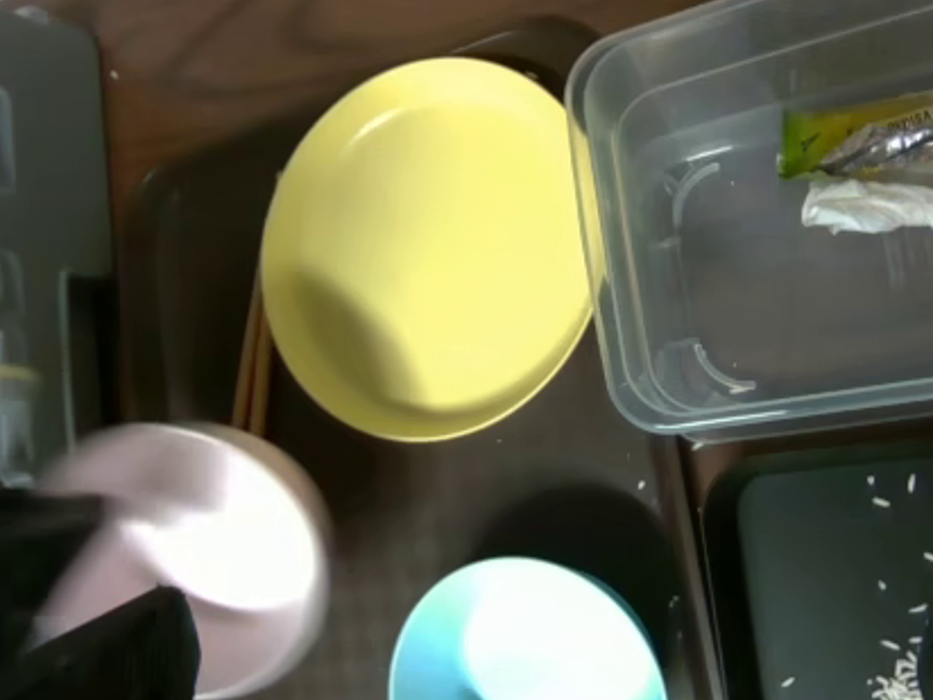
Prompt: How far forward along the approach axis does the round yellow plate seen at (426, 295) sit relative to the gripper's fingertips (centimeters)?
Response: approx. 28.4 cm

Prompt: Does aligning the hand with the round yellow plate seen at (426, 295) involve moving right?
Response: no

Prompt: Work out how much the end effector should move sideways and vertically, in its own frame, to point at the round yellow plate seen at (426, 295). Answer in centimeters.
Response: 6.3 cm to the left and 4.1 cm down

